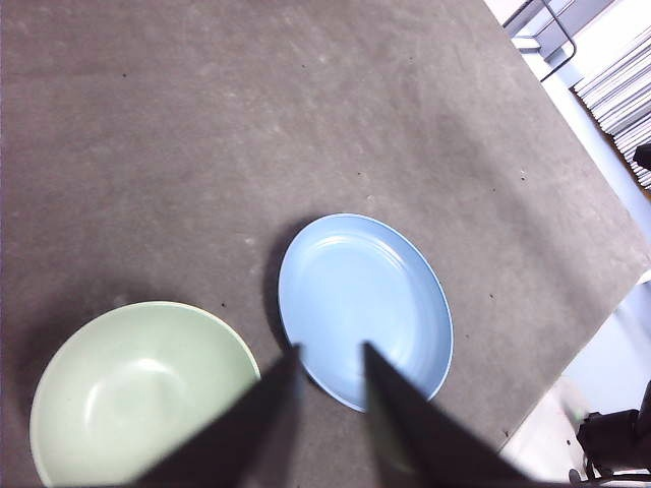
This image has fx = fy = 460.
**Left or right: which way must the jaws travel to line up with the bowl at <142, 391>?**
Left.

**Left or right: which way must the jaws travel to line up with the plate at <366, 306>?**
Right.

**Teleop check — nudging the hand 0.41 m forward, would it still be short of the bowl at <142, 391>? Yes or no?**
No.

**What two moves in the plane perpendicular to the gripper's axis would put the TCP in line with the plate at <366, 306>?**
Right by 33 mm and down by 150 mm.

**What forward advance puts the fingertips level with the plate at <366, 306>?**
309 mm.

